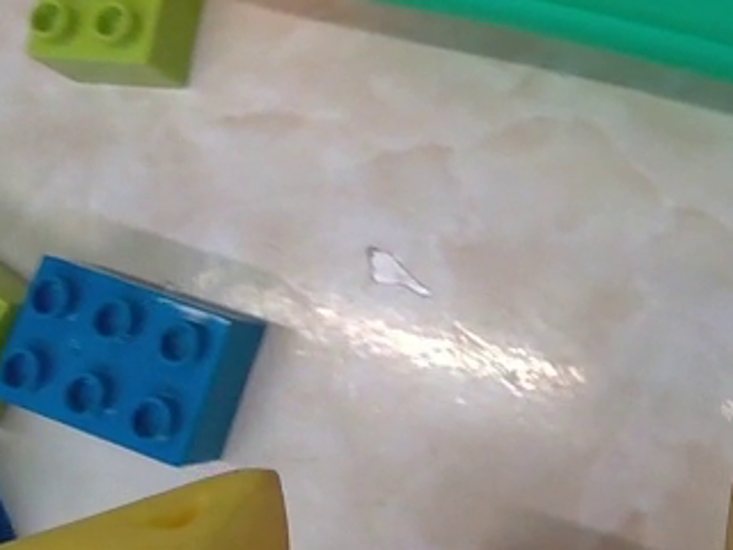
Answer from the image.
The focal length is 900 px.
The blue brick at (143,365) is approximately thirty-two millimetres in width.
At full length, the blue brick at (143,365) measures close to fifty millimetres.
The range from the camera to the blue brick at (143,365) is one hundred eighty-six millimetres.
Along the camera's viewing axis, the lime green brick at (117,14) is two hundred seven millimetres out.
